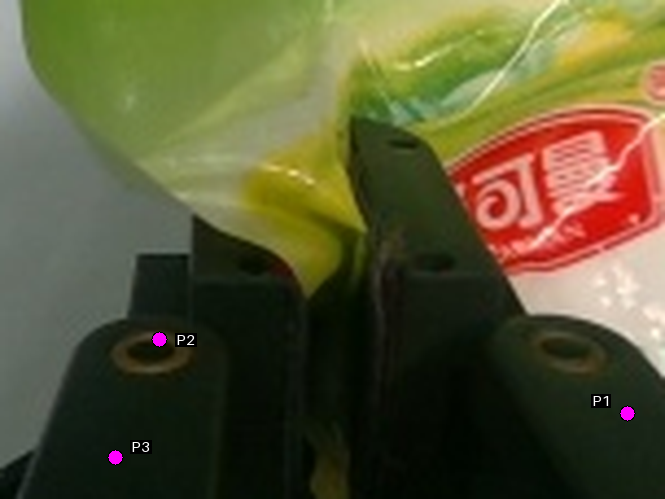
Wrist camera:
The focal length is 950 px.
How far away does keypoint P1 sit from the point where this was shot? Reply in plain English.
Roughly 7.0cm from the viewpoint.

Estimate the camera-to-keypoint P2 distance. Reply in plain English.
It's about 7.4cm away.

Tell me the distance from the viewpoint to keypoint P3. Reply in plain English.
Its depth is about 6.2cm.

